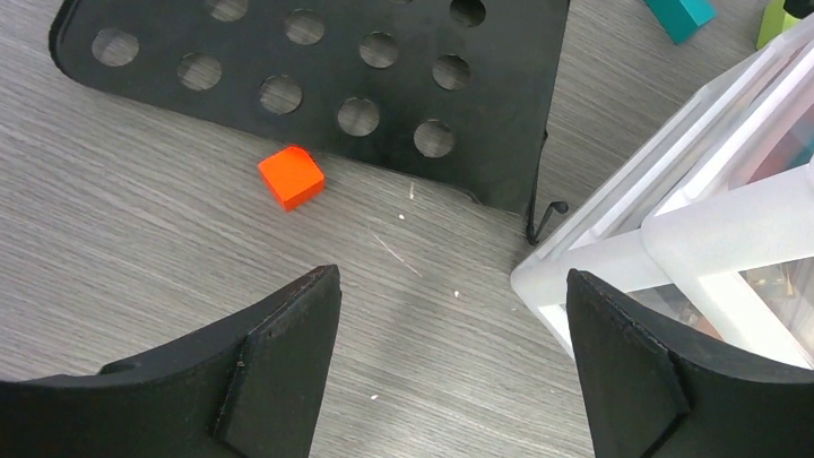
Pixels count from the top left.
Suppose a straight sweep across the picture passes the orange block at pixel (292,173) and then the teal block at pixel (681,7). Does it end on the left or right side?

Right

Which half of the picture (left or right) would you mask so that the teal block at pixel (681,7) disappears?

Right

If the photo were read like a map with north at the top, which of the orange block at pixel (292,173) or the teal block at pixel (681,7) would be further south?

The orange block

